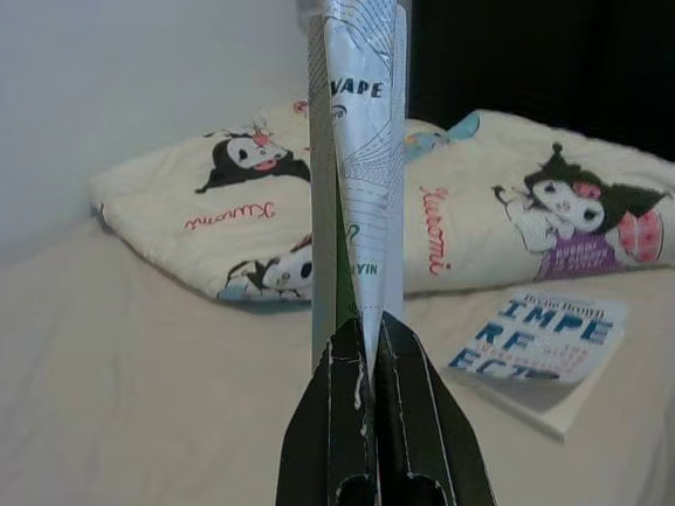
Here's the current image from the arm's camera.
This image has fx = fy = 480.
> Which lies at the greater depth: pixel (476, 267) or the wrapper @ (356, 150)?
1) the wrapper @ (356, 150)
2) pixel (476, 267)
2
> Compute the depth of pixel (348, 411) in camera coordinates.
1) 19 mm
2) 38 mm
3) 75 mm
3
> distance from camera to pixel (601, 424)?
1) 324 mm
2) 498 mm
2
